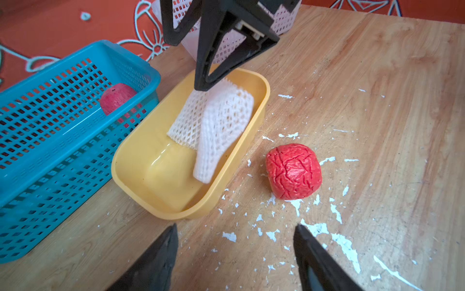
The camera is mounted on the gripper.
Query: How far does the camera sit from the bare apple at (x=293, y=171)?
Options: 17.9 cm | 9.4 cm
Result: 17.9 cm
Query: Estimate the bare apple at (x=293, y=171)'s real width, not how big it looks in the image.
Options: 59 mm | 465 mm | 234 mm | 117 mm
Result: 59 mm
